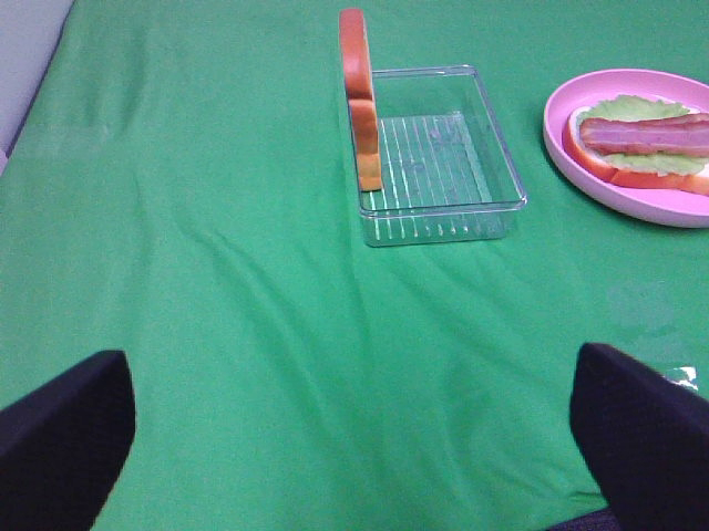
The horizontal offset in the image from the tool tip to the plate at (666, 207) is 25.6 centimetres to the right.
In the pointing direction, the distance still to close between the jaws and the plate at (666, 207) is 31.8 centimetres.
